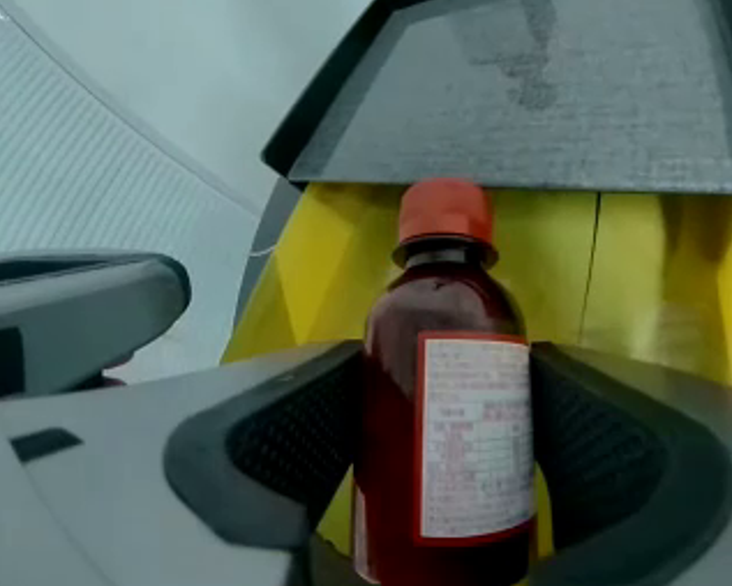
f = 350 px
(1) Tell me how far into the scene the yellow box at [666, 268] sits, measured from the camera.
Solution: Approximately 9.9 centimetres
(2) i need the depth for the spot at [449, 38]
Solution: Approximately 14.0 centimetres
(3) the depth at the spot at [294, 164]?
Solution: Approximately 17.9 centimetres
